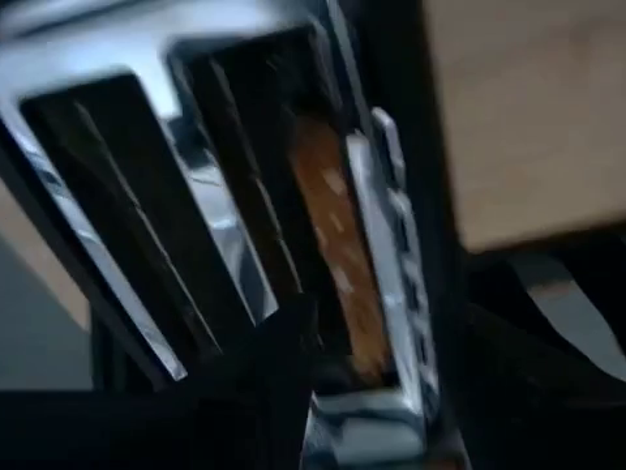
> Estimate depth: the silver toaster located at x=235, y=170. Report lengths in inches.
5.0 in
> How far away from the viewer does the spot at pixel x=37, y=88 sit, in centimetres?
11.5 cm
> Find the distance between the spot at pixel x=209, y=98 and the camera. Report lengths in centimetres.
11.5 cm
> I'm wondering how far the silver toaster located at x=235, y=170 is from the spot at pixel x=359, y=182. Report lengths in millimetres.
37 mm
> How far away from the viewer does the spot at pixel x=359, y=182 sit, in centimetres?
12.6 cm
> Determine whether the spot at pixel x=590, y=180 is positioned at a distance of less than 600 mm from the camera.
yes
